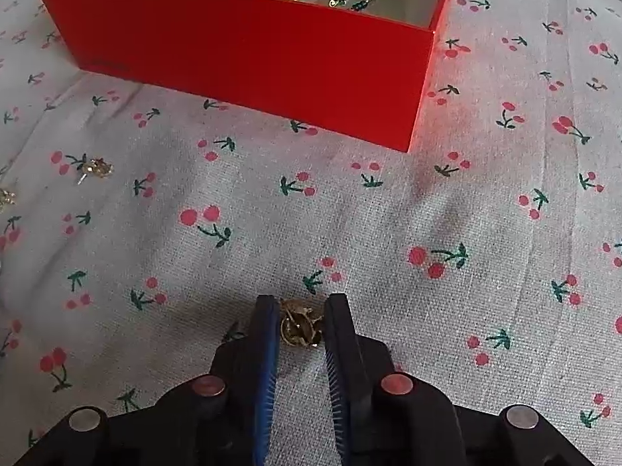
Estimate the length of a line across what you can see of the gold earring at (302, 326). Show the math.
Physical size ≈ 1.4 cm
Endpoints: (302, 299), (302, 347)
Size in the image = 347 - 299 = 48 px
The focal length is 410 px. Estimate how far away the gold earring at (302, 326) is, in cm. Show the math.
Depth = focal length · physical size / size in the image = 410 · 1.4 / 48 = 12.0 cm
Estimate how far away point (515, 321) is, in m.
0.112
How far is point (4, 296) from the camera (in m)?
0.127
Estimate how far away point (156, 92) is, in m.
0.173
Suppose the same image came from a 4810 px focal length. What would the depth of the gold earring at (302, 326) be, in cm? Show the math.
Depth = focal length · physical size / size in the image = 4810 · 1.4 / 48 = 140.3 cm
